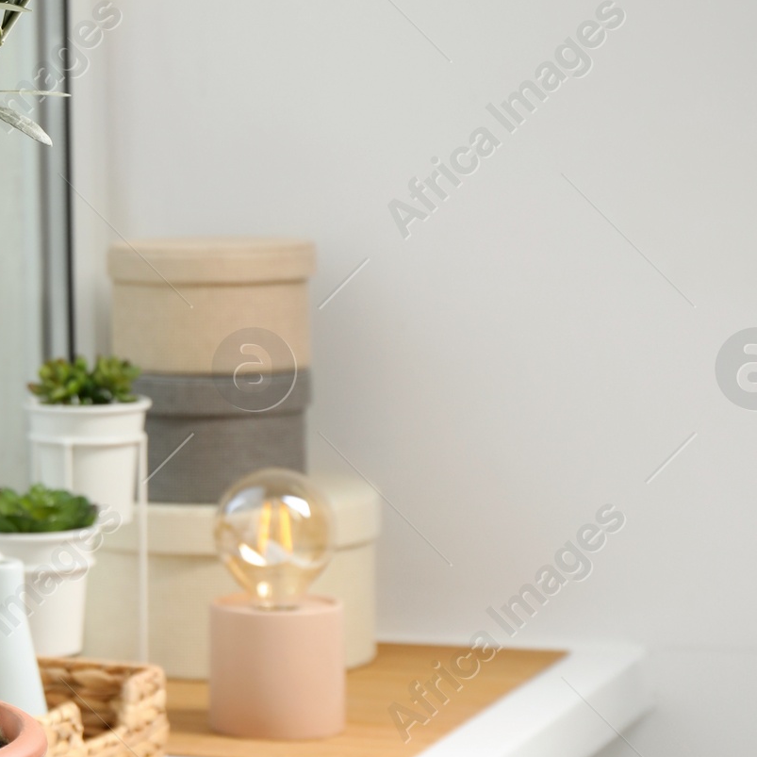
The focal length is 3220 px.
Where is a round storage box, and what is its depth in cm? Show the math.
Pixel: (215, 306)
Endpoints: (113, 295), (307, 320)
Apparent size = √((307 − 113)² + (320 − 295)²) = 196 px
Physical size ≈ 15.0 cm
Distance = focal length × physical size / apparent size = 3220 × 15.0 / 196 = 246.4 cm
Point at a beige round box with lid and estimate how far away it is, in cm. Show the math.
Pixel: (210, 580)
Endpoints: (89, 605), (373, 551)
Apparent size = √((373 − 89)² + (605 − 551)²) = 289 px
Physical size ≈ 21.7 cm
Distance = focal length × physical size / apparent size = 3220 × 21.7 / 289 = 241.8 cm
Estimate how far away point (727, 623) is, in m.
2.44
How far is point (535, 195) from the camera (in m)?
2.52
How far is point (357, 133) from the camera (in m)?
2.61
